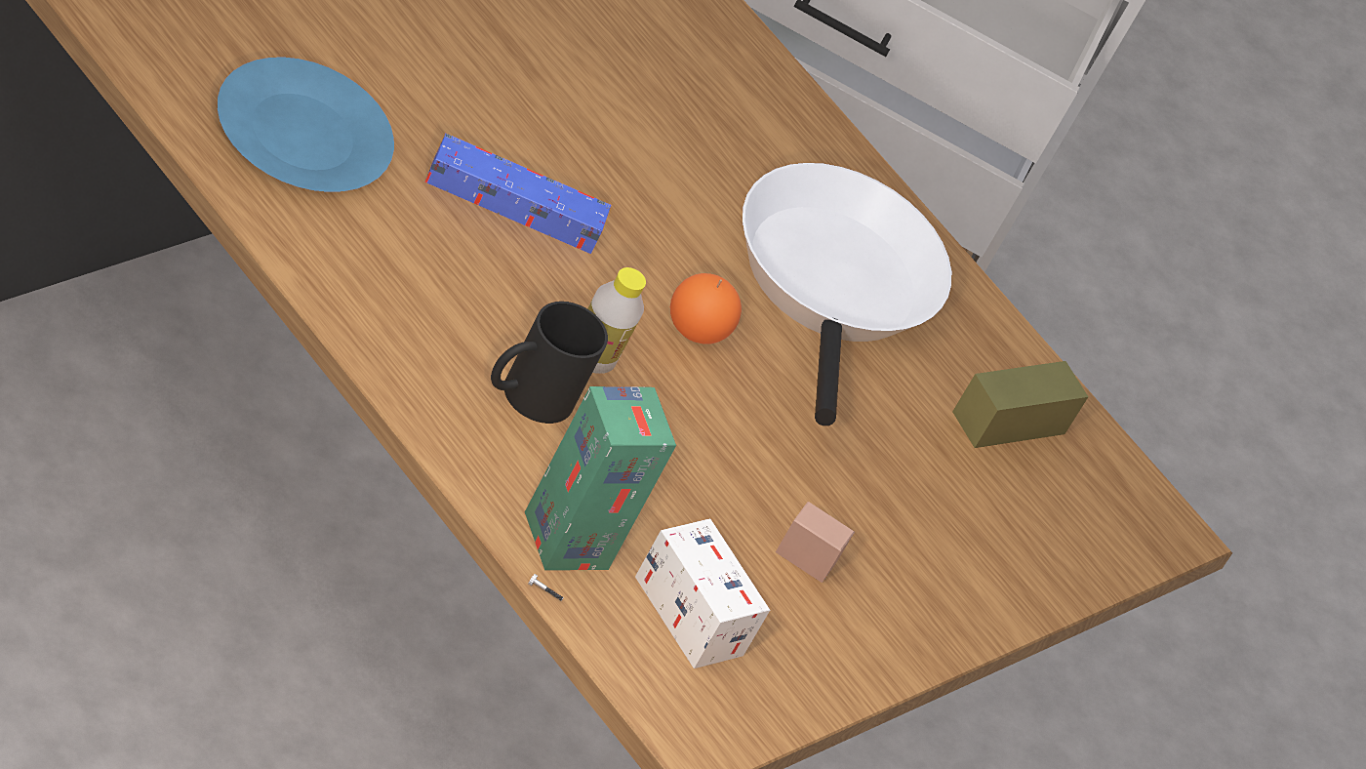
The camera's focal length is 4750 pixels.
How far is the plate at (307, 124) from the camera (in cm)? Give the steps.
True size ~ 19.0 cm
Edge pixels: (223, 83), (388, 165)
Size in the image = sqrt((388 - 223)**2 + (165 - 83)**2) = 184 px
Distance from the camera = focal length * true size / size in the image = 4750 * 19.0 / 184 = 490.5 cm
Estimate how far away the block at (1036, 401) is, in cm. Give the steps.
True size ~ 14.0 cm
Edge pixels: (955, 413), (1086, 394)
Size in the image = sqrt((1086 - 955)**2 + (413 - 394)**2) = 132 px
Distance from the camera = focal length * true size / size in the image = 4750 * 14.0 / 132 = 503.8 cm
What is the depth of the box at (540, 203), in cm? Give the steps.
True size ~ 19.0 cm
Edge pixels: (434, 157), (602, 230)
Size in the image = sqrt((602 - 434)**2 + (230 - 157)**2) = 183 px
Distance from the camera = focal length * true size / size in the image = 4750 * 19.0 / 183 = 493.2 cm
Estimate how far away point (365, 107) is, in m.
4.97
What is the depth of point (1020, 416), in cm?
496.8
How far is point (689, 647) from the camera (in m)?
4.62
